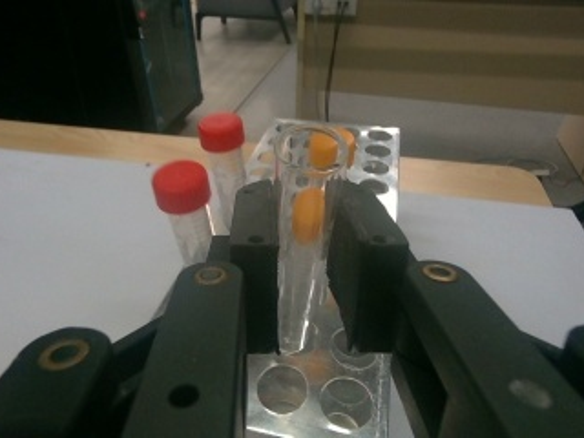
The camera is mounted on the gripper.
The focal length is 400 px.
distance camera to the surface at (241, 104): 2.24 meters.
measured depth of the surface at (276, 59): 2.91 meters.
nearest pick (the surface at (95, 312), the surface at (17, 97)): The surface at (95, 312).
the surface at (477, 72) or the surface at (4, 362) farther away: The surface at (477, 72).
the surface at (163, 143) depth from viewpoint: 0.49 meters.
